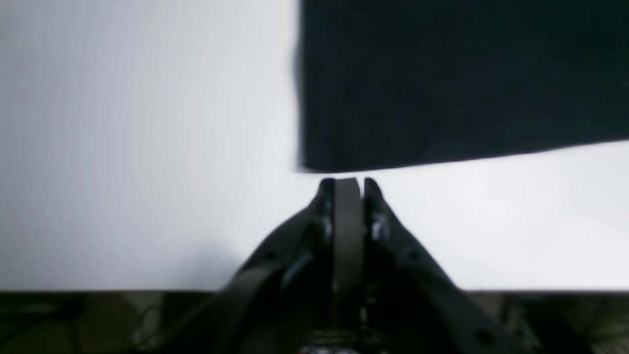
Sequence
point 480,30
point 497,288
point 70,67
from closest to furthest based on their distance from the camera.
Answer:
point 497,288
point 480,30
point 70,67

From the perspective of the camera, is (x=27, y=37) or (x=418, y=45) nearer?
(x=418, y=45)

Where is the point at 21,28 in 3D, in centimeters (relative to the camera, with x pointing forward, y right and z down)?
(37.0, -27.6, -13.9)

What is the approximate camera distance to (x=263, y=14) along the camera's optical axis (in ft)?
0.922

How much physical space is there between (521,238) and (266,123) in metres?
0.166

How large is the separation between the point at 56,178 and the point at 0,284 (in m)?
0.080

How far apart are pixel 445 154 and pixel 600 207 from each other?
8.1cm

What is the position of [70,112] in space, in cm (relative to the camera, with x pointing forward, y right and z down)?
(30.1, -19.0, -5.0)

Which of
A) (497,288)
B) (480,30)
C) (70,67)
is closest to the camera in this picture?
(497,288)

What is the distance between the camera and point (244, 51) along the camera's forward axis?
27.1cm

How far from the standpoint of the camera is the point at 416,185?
19.9 cm

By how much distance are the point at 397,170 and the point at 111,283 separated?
7.40 inches

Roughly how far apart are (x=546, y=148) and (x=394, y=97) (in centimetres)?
9.1

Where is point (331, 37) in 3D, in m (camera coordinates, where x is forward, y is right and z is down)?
(0.255, 0.012, -0.095)

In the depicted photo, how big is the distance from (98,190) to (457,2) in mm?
275

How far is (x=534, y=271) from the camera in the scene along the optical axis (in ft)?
0.536

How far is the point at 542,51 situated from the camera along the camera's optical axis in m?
0.209

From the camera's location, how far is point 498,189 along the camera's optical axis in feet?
0.604

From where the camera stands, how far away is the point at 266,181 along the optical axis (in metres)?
0.224

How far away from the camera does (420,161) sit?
20.3 cm

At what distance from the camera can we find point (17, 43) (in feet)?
1.186

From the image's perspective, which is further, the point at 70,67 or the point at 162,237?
the point at 70,67
